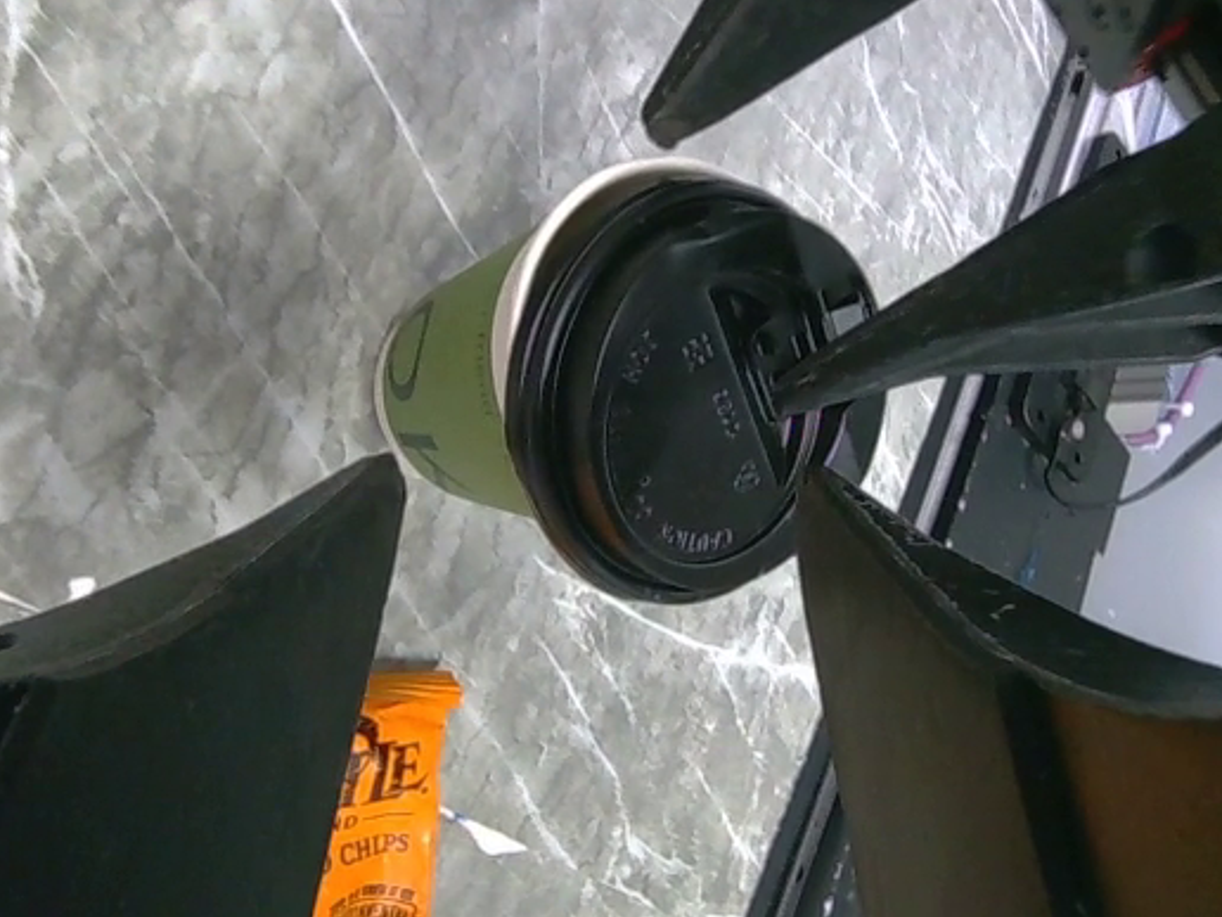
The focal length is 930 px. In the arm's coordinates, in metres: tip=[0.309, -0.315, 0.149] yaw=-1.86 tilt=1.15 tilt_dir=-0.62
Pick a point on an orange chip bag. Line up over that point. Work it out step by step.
Orange chip bag: at (380, 866)
Spot straight below the gripper: (520, 486)
Offset right in the image ≈ 0.018 m, ignoring height (the point only appears left of the landing spot because of the viewpoint)
Offset up in the image ≈ -0.098 m
Image right, in the arm's axes = (cos(yaw), sin(yaw)) = (cos(-1.86), sin(-1.86)) = (-0.285, -0.958)
Image up, in the arm's axes = (-sin(yaw), cos(yaw)) = (0.958, -0.285)
Move = offset right × image right + offset up × image up = 0.018 × (-0.285, -0.958) + (-0.098) × (0.958, -0.285) = (-0.099, 0.011) m
Target = tip + move = (0.309, -0.315) + (-0.099, 0.011) = (0.210, -0.304) m
Length of the move = √((-0.099)² + 0.011²) = 0.100 m
Lined up to begin with (within 0.02 m)? 0.100 ≥ 0.02, so no
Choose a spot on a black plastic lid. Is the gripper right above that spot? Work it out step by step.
Black plastic lid: at (659, 460)
Spot straight below the gripper: (520, 486)
Offset right in the image ≈ 0.025 m
Offset up in the image ≈ 0.005 m
Image right, in the arm's axes = (cos(yaw), sin(yaw)) = (cos(-1.86), sin(-1.86)) = (-0.285, -0.958)
Image up, in the arm's axes = (-sin(yaw), cos(yaw)) = (0.958, -0.285)
Move = offset right × image right + offset up × image up = 0.025 × (-0.285, -0.958) + 0.005 × (0.958, -0.285) = (-0.002, -0.025) m
Target = tip + move = (0.309, -0.315) + (-0.002, -0.025) = (0.307, -0.340) m
Length of the move = √((-0.002)² + (-0.025)²) = 0.025 m
Lined up (within 0.02 m)? 0.025 ≥ 0.02, so no
